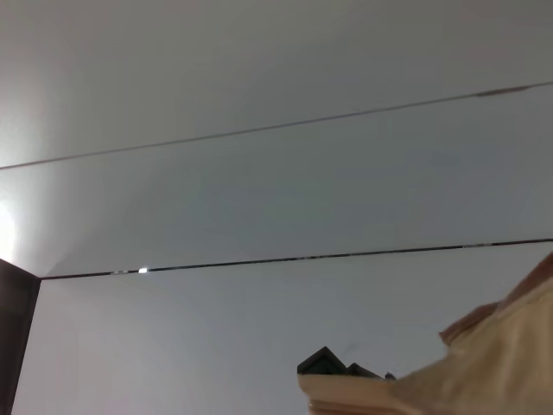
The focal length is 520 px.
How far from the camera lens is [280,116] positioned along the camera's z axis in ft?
1.975

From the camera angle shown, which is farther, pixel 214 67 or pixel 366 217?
pixel 366 217

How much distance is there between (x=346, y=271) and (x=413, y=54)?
50.8 centimetres

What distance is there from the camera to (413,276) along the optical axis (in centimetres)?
90.7

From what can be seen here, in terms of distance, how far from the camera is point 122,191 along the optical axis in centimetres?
77.5

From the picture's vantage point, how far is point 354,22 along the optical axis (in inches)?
18.77

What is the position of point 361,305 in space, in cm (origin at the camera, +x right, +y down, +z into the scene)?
(13.8, 16.9, 91.4)

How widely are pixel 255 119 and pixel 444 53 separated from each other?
0.218m

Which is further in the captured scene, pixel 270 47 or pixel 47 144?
pixel 47 144

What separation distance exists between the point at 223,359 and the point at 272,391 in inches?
4.29

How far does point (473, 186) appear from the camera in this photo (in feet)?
2.406

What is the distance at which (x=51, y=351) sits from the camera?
41.43 inches

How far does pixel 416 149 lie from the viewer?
0.657m

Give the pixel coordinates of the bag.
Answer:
[492,359]

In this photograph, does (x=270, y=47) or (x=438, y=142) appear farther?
(x=438, y=142)

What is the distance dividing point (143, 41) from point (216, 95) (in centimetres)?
9.8

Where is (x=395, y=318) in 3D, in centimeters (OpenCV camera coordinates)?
(19.1, 18.6, 89.0)

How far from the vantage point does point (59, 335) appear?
3.480 feet
